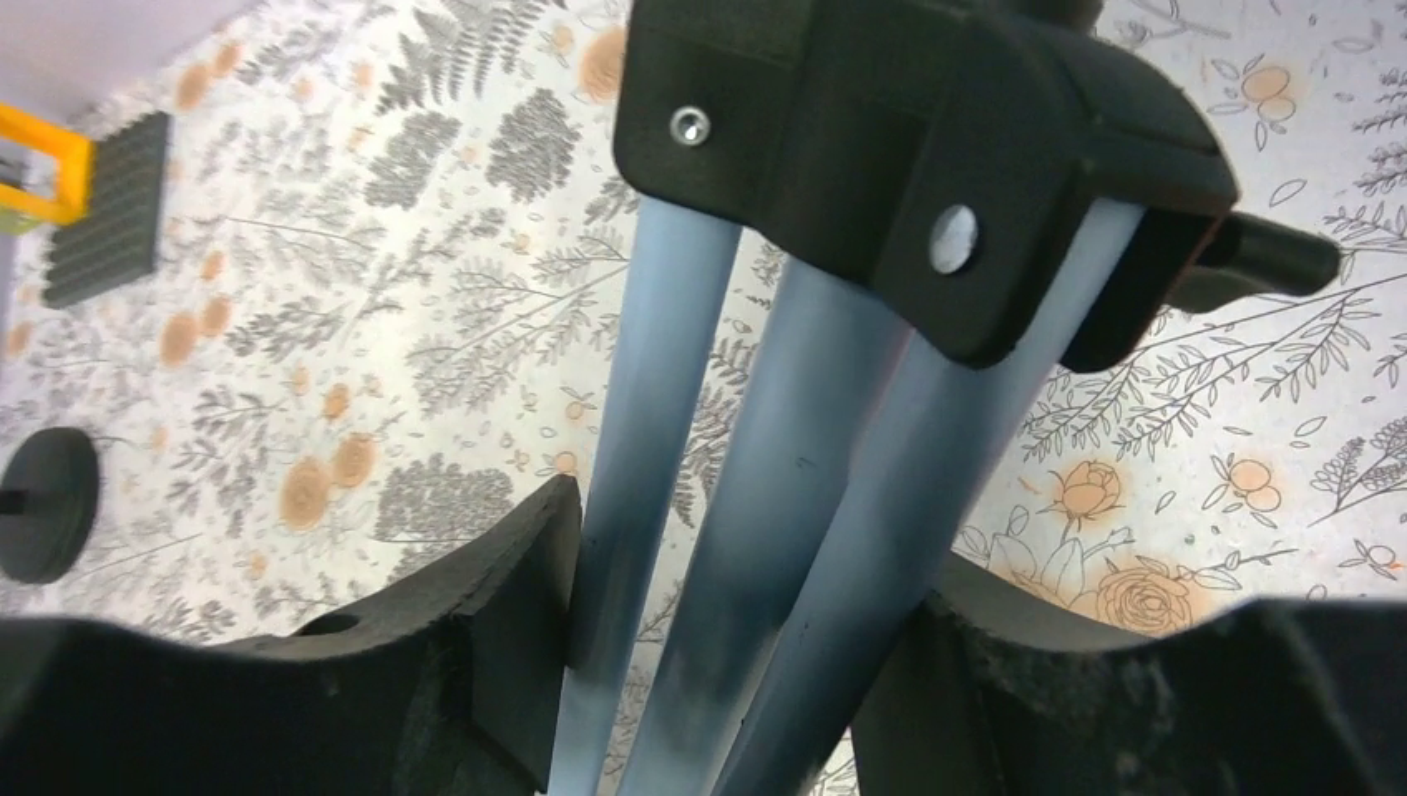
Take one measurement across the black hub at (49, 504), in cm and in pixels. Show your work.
Actual size ~ 10.8 cm
Edges: (49, 428), (49, 582)
Apparent size = 582 - 428 = 154 px
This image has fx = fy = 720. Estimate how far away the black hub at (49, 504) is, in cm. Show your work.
Depth = focal length * actual size / apparent size = 720 * 10.8 / 154 = 50.5 cm
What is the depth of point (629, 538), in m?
0.112
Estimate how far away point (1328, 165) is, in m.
0.224
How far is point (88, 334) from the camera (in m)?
0.533
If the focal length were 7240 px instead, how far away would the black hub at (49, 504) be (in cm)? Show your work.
Depth = focal length * actual size / apparent size = 7240 * 10.8 / 154 = 507.7 cm
